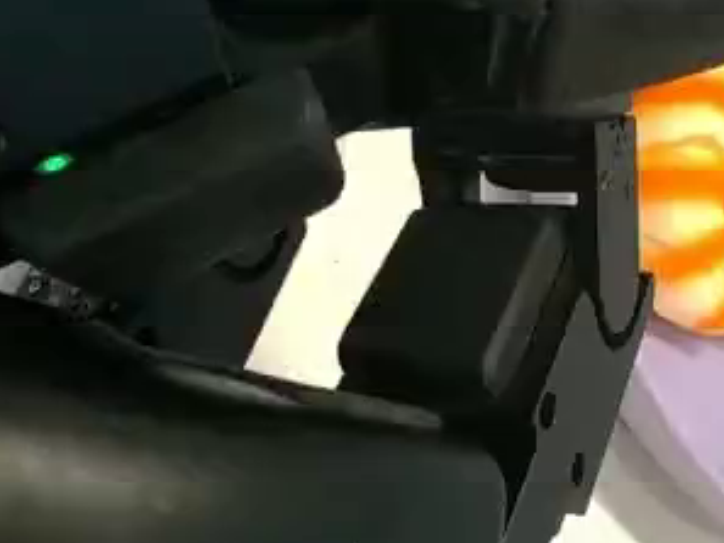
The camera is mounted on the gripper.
**Question:** farther from camera: the point at (30, 234) or the point at (713, 208)?
**Answer:** The point at (713, 208)

**Question:** Compute the depth of the point at (47, 71) in camera coordinates. Measure in centimeters. Roughly is fine.
**Answer:** 7 centimetres

**Question:** What's the camera's distance to the point at (3, 71)? Measure in centimeters. Roughly is fine.
**Answer:** 7 centimetres

